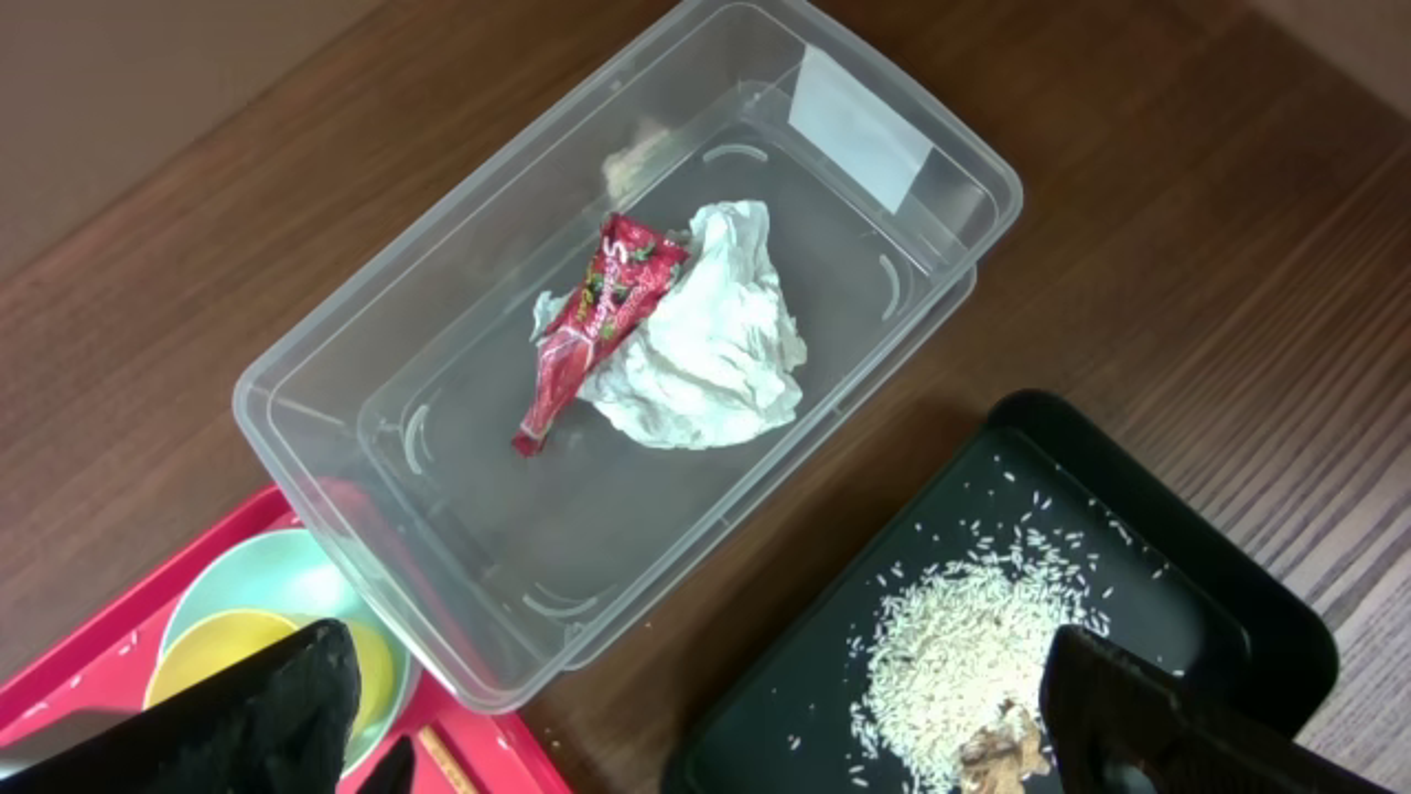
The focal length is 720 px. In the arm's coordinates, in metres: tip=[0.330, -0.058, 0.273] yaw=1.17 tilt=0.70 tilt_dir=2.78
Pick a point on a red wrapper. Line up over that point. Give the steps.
Red wrapper: at (633, 267)
Spot straight below the gripper: (717, 611)
Error right in the image ≈ -0.044 m
Error up in the image ≈ 0.175 m
Image right, in the arm's axes = (cos(yaw), sin(yaw)) = (cos(1.17), sin(1.17)) = (0.390, 0.921)
Image up, in the arm's axes = (-sin(yaw), cos(yaw)) = (-0.921, 0.390)
Move = error right × image right + error up × image up = -0.044 × (0.390, 0.921) + 0.175 × (-0.921, 0.390) = (-0.178, 0.028) m
Goal = tip + move = (0.330, -0.058) + (-0.178, 0.028) = (0.152, -0.030) m
Distance to move = √((-0.178)² + 0.028²) = 0.180 m
Lined up to begin with (within 0.02 m)? 0.180 ≥ 0.02, so no
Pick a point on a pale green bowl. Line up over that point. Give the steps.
Pale green bowl: at (276, 574)
Spot straight below the gripper: (717, 611)
Error right in the image ≈ -0.221 m
Error up in the image ≈ 0.016 m
Image right, in the arm's axes = (cos(yaw), sin(yaw)) = (cos(1.17), sin(1.17)) = (0.390, 0.921)
Image up, in the arm's axes = (-sin(yaw), cos(yaw)) = (-0.921, 0.390)
Move = error right × image right + error up × image up = -0.221 × (0.390, 0.921) + 0.016 × (-0.921, 0.390) = (-0.101, -0.197) m
Goal = tip + move = (0.330, -0.058) + (-0.101, -0.197) = (0.229, -0.255) m
Distance to move = √((-0.101)² + (-0.197)²) = 0.221 m
Lined up to begin with (within 0.02 m)? 0.221 ≥ 0.02, so no
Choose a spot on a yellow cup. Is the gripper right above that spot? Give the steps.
Yellow cup: at (237, 631)
Spot straight below the gripper: (717, 611)
Error right in the image ≈ -0.220 m
Error up in the image ≈ -0.011 m
Image right, in the arm's axes = (cos(yaw), sin(yaw)) = (cos(1.17), sin(1.17)) = (0.390, 0.921)
Image up, in the arm's axes = (-sin(yaw), cos(yaw)) = (-0.921, 0.390)
Move = error right × image right + error up × image up = -0.220 × (0.390, 0.921) + (-0.011) × (-0.921, 0.390) = (-0.076, -0.207) m
Goal = tip + move = (0.330, -0.058) + (-0.076, -0.207) = (0.254, -0.265) m
Distance to move = √((-0.076)² + (-0.207)²) = 0.221 m
Lined up (within 0.02 m)? 0.221 ≥ 0.02, so no
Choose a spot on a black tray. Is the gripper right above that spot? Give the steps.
Black tray: at (1213, 620)
Spot straight below the gripper: (717, 611)
Error right in the image ≈ 0.253 m
Error up in the image ≈ -0.003 m
Image right, in the arm's axes = (cos(yaw), sin(yaw)) = (cos(1.17), sin(1.17)) = (0.390, 0.921)
Image up, in the arm's axes = (-sin(yaw), cos(yaw)) = (-0.921, 0.390)
Move = error right × image right + error up × image up = 0.253 × (0.390, 0.921) + (-0.003) × (-0.921, 0.390) = (0.101, 0.232) m
Goal = tip + move = (0.330, -0.058) + (0.101, 0.232) = (0.431, 0.174) m
Distance to move = √(0.101² + 0.232²) = 0.253 m
Lined up (within 0.02 m)? 0.253 ≥ 0.02, so no
